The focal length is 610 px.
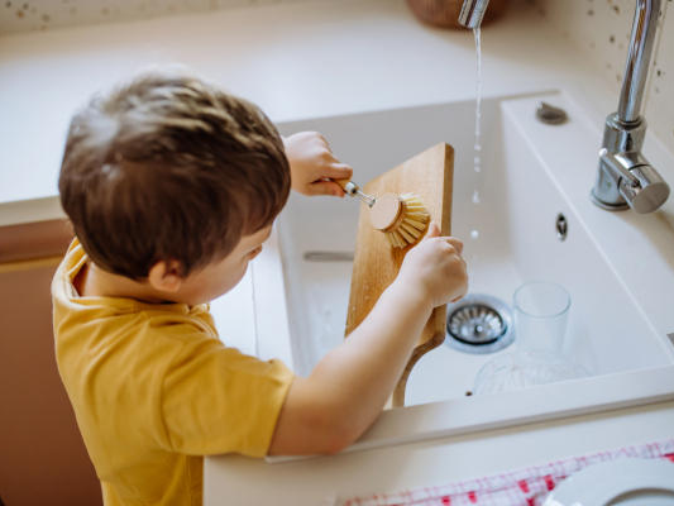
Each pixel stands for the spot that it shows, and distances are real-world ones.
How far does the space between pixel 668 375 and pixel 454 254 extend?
0.24 m

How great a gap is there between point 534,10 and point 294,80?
0.57 m

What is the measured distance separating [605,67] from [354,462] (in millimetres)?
829

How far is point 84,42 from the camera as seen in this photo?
133cm

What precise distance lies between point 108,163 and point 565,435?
0.44 metres

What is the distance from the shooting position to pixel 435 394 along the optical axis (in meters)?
0.85

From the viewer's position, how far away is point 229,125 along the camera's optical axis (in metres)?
0.51

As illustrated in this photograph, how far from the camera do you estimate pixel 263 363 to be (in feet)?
1.84

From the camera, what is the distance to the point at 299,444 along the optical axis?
518mm

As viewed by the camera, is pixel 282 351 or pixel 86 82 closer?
pixel 282 351

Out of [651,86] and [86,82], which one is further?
[86,82]

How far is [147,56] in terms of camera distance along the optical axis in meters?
1.24

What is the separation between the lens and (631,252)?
74cm

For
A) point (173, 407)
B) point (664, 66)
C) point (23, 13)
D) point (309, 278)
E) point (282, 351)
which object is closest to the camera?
point (173, 407)

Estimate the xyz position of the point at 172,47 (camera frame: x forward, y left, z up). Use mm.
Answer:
(1269, 340, 425)

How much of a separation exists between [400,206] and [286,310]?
0.59ft

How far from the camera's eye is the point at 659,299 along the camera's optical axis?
681 millimetres

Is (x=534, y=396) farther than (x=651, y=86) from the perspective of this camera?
No

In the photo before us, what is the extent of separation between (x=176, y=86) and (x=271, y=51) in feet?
2.53

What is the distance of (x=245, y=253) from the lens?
0.60 meters

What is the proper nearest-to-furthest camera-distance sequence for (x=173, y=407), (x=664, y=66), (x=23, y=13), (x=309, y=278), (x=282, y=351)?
(x=173, y=407) < (x=282, y=351) < (x=664, y=66) < (x=309, y=278) < (x=23, y=13)

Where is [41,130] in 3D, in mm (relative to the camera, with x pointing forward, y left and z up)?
(1062, 510, 210)

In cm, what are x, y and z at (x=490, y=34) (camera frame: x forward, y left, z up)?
(122, -31, 44)
